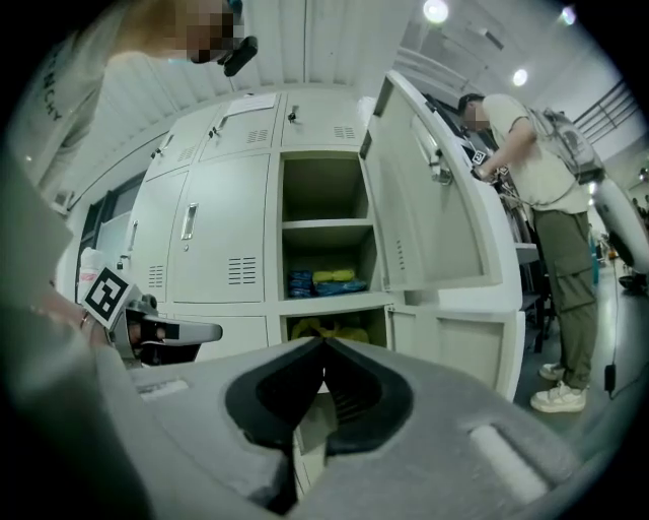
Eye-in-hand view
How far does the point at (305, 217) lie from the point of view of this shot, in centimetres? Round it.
~74 centimetres
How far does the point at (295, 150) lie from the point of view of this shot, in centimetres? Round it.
~41 centimetres
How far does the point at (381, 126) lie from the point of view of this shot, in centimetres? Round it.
~28 centimetres
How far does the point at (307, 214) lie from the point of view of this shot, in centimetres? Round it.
~74 centimetres
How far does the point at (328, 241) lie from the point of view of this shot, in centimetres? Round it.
~57 centimetres
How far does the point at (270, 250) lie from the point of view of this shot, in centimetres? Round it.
~34 centimetres
